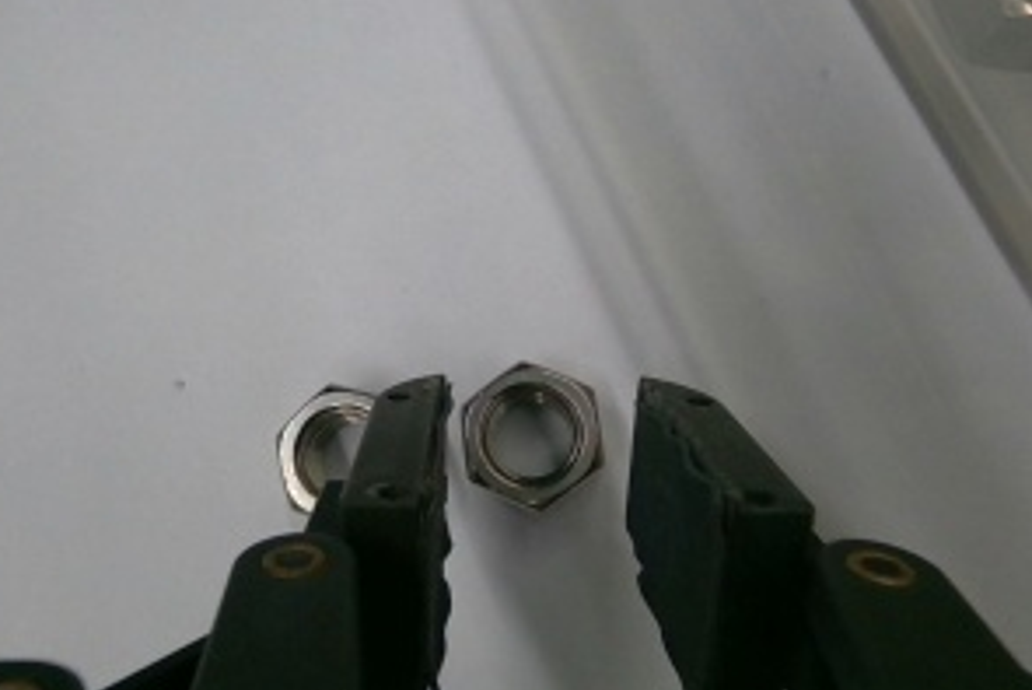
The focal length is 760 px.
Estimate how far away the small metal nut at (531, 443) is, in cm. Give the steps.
Physical size ≈ 2.3 cm
Edge pixels: (531, 366), (531, 506)
Apparent size = 506 - 366 = 140 px
Depth = focal length · physical size / apparent size = 760 · 2.3 / 140 = 12.5 cm
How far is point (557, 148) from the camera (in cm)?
13.9
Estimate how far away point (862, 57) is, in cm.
13.6
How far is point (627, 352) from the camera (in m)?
0.13
